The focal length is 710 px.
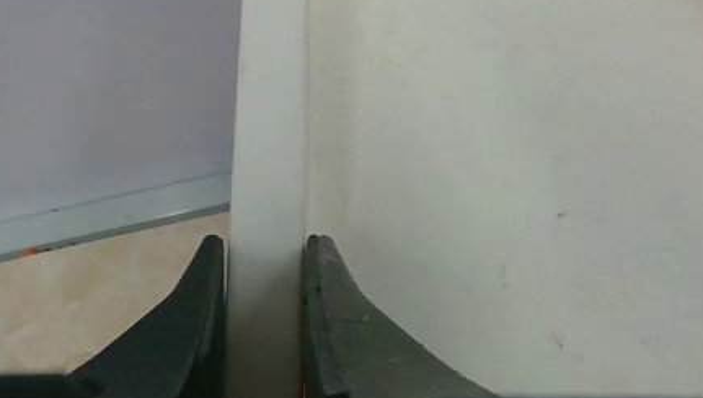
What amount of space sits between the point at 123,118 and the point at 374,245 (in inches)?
9.65

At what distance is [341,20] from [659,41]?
84mm

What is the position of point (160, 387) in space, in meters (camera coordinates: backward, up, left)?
(-0.072, -0.019, 0.020)

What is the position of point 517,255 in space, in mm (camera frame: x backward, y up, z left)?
(-171, -13, -38)

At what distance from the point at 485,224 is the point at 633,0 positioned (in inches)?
3.13

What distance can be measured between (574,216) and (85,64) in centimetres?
24.6

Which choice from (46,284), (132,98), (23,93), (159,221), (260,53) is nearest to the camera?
(260,53)

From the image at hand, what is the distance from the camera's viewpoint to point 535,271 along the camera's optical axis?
0.170 meters

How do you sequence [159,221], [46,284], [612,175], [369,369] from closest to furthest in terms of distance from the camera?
[369,369] < [612,175] < [46,284] < [159,221]

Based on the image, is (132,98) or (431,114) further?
(132,98)

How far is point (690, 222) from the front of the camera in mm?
178

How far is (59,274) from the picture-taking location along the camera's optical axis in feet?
1.299

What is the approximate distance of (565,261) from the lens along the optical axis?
0.562 feet

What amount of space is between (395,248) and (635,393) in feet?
0.438

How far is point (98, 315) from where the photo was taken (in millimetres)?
388

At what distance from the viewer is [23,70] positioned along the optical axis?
31.8cm

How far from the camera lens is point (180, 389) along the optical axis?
0.071 meters

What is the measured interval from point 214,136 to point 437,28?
244 millimetres

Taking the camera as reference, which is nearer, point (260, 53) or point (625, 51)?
point (260, 53)

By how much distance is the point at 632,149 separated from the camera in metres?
0.182

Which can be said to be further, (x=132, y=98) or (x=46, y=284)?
(x=46, y=284)

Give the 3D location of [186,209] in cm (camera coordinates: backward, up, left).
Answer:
(-42.5, -0.6, 10.2)

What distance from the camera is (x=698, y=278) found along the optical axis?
173 millimetres
